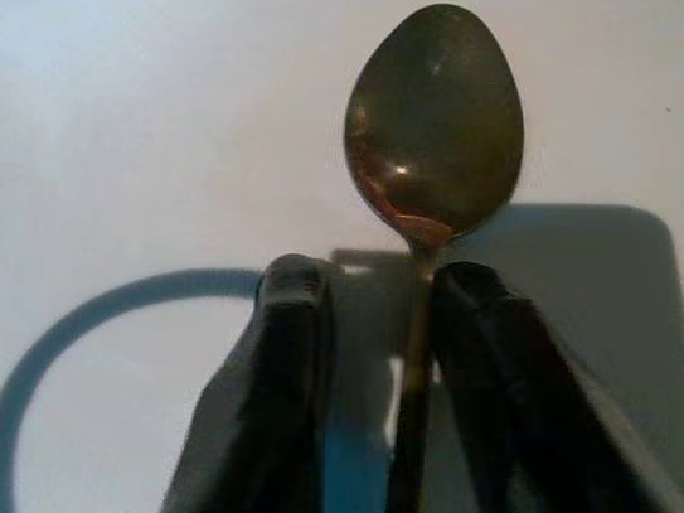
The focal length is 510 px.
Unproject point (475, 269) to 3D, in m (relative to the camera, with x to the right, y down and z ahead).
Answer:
(0.027, 0.003, 0.105)

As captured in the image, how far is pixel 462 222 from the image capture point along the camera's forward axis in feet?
0.386

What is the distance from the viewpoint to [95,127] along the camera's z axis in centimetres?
11.7

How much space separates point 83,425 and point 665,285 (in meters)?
0.121

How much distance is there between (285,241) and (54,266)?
0.048 meters

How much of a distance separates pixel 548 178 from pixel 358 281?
0.162ft

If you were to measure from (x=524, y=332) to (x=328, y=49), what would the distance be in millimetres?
85

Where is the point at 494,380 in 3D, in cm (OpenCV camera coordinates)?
(2.1, 1.7, 6.9)

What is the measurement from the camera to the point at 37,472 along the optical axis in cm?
9.4

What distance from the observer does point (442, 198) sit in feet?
0.385

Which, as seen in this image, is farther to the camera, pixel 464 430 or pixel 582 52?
pixel 582 52

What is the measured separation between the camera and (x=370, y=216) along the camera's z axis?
0.370 feet

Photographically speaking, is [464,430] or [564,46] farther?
[564,46]

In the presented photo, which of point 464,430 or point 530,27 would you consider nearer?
point 464,430

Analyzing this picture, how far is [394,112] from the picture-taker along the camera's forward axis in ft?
0.401

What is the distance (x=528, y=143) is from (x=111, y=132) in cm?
9.6

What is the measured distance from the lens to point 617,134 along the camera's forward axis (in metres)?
0.119

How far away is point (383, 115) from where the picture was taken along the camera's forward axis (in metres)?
0.122

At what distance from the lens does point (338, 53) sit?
12.2cm

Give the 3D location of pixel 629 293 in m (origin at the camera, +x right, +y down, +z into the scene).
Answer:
(0.060, 0.008, 0.107)
